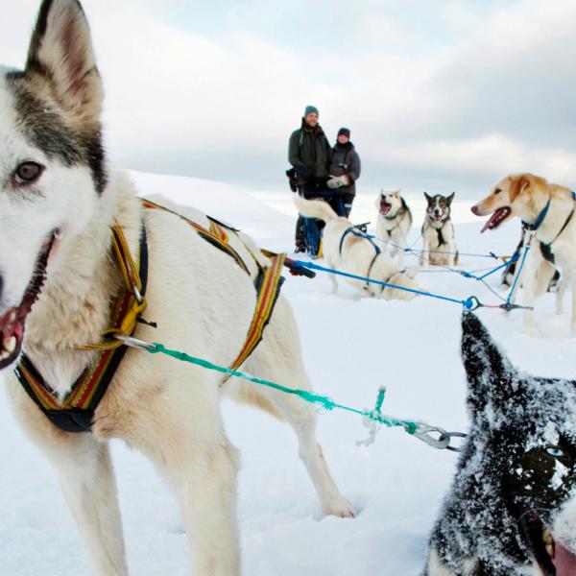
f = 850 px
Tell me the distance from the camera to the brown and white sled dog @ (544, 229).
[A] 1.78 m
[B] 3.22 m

[B]

